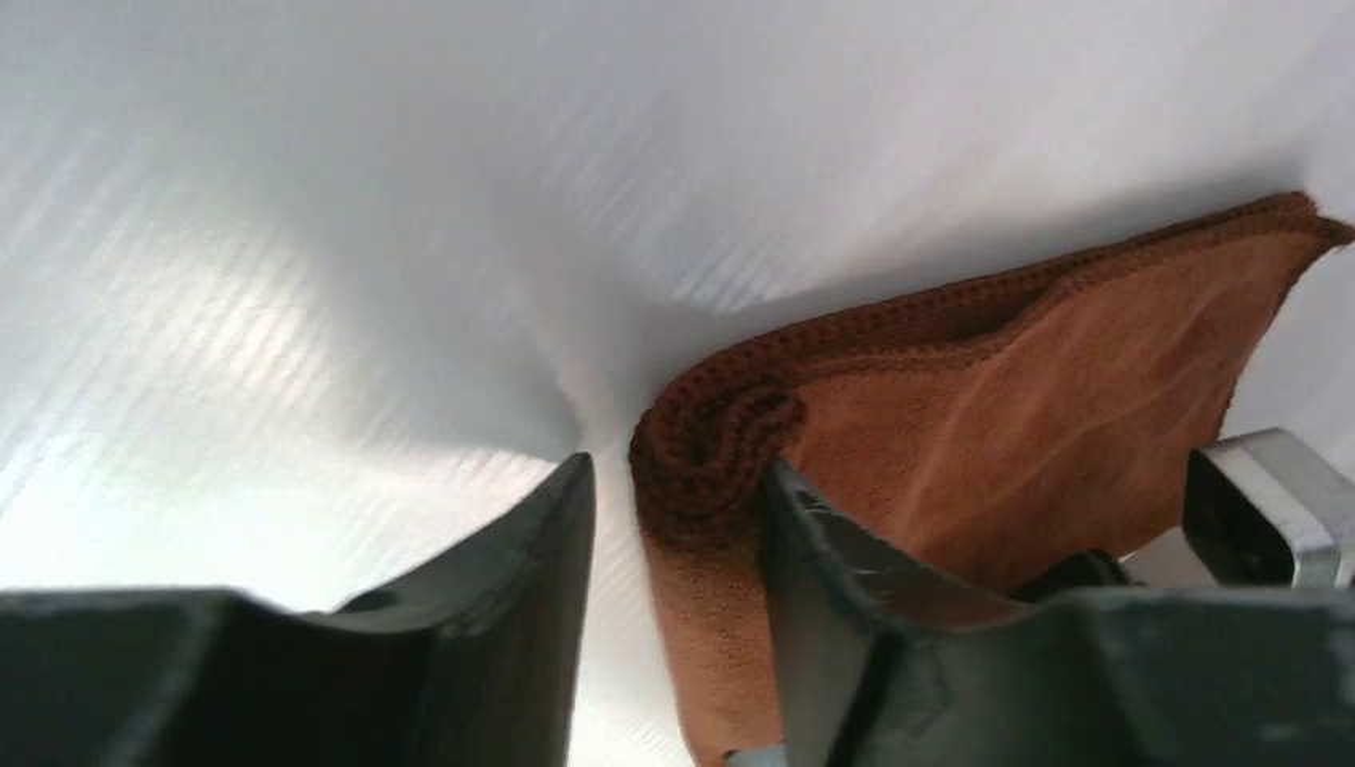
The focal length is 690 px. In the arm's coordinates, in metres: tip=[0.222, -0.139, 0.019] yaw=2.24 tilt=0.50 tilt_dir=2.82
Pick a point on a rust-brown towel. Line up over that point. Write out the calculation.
Rust-brown towel: pixel (989, 406)
Where the gripper would land: (673, 467)
Offset right in the picture ≈ 0.089 m
Offset up in the picture ≈ -0.008 m (measured in the arm's xy plane; from this camera angle, the point appears above the landing spot)
Picture right, in the arm's axes = (cos(yaw), sin(yaw)) = (cos(2.24), sin(2.24)) = (-0.620, 0.784)
Picture up, in the arm's axes = (-sin(yaw), cos(yaw)) = (-0.784, -0.620)
Move = offset right × picture right + offset up × picture up = 0.089 × (-0.620, 0.784) + (-0.008) × (-0.784, -0.620) = (-0.049, 0.075) m
Target = tip + move = (0.222, -0.139) + (-0.049, 0.075) = (0.173, -0.064) m
Distance to move = √((-0.049)² + 0.075²) = 0.090 m
Lined up already (within 0.02 m)? 0.090 ≥ 0.02, so no
